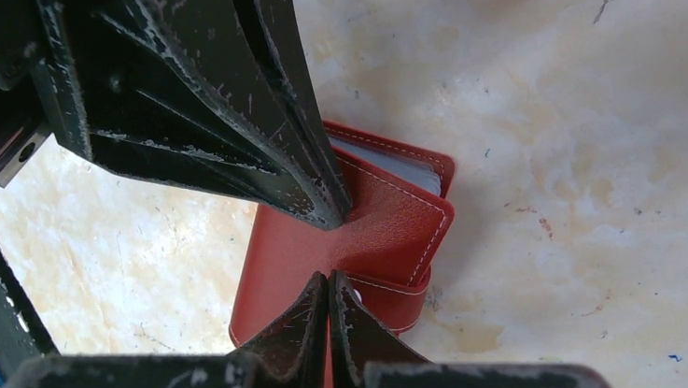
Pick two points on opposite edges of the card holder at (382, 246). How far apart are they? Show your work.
Actual size: about 7.3 cm
Edge pixels: (253, 225), (430, 275)
Apparent size = sqrt((430 - 253)^2 + (275 - 225)^2) = 184 px
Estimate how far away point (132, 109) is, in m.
0.104
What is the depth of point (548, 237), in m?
0.150
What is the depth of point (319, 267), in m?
0.158
